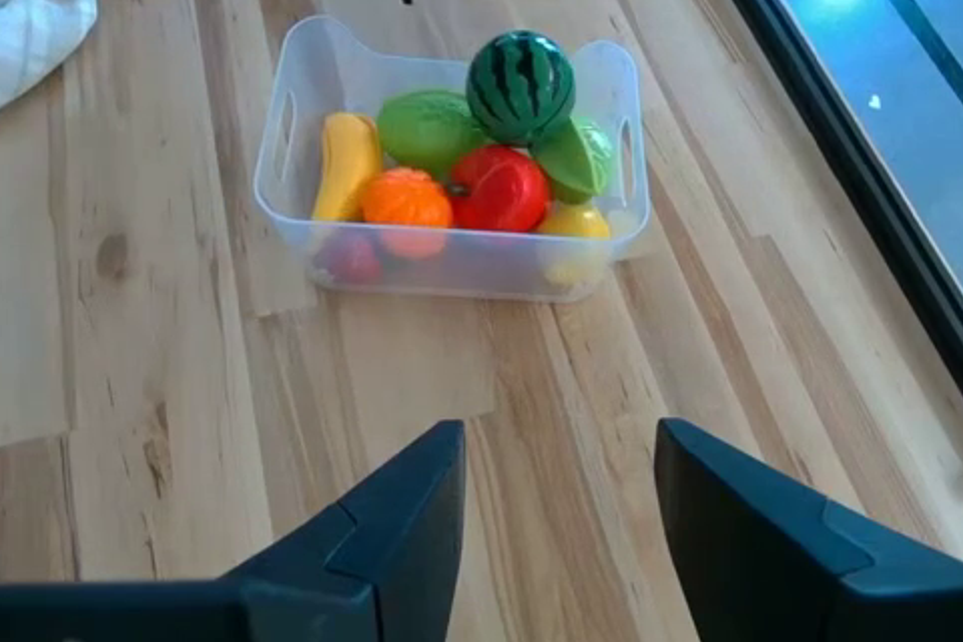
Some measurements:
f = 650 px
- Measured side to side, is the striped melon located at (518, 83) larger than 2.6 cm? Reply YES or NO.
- YES
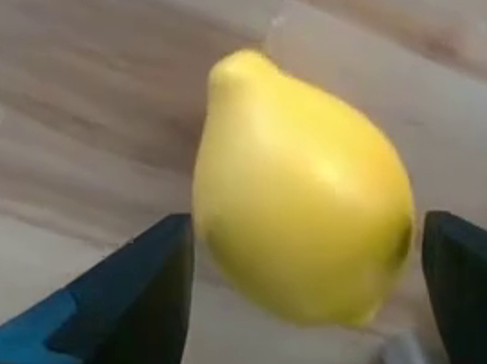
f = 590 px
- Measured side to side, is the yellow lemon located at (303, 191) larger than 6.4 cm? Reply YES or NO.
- NO
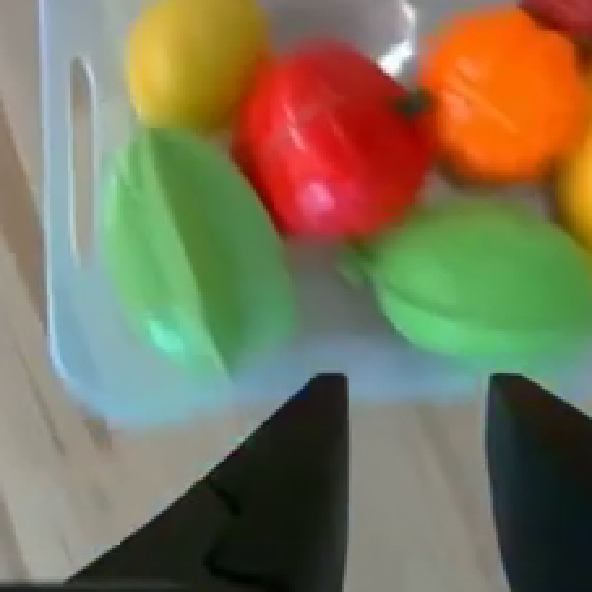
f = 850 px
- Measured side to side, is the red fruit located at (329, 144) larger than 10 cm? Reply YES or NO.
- NO
